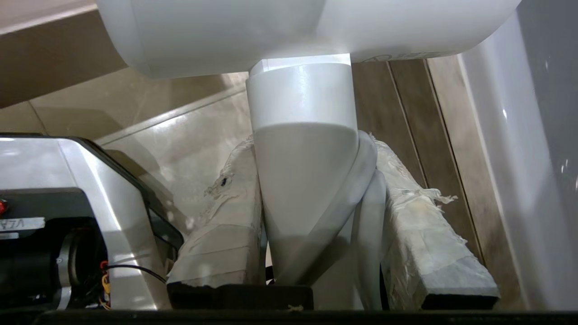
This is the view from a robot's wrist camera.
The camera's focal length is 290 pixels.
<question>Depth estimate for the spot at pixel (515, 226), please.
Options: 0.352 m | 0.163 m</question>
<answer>0.352 m</answer>
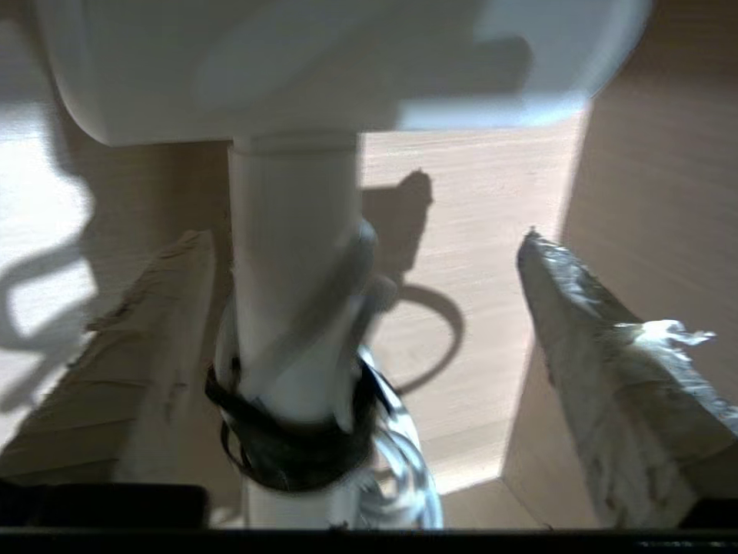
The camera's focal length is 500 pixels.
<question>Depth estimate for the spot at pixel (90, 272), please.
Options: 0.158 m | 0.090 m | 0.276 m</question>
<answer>0.158 m</answer>
